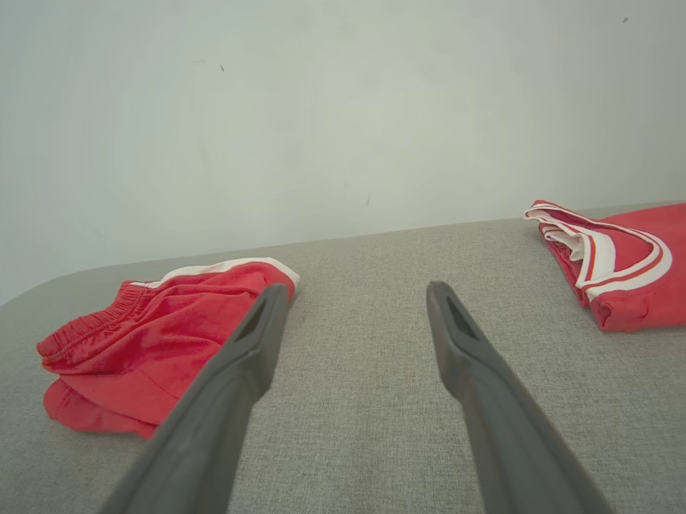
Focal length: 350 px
<question>Find how much deeper the spot at pixel (11, 103) is than the spot at pixel (616, 86) in this image. In cm, please. Just the number.</question>
<answer>21.0</answer>
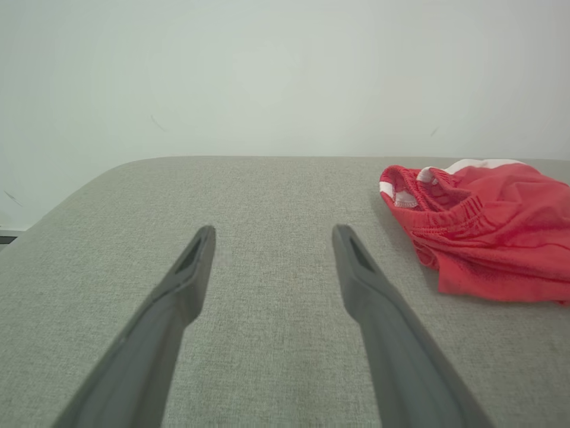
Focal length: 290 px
<question>Find how much deeper the spot at pixel (431, 177) is than the spot at pixel (48, 362) in this image. In cm, please. Just the number.</question>
<answer>9.9</answer>
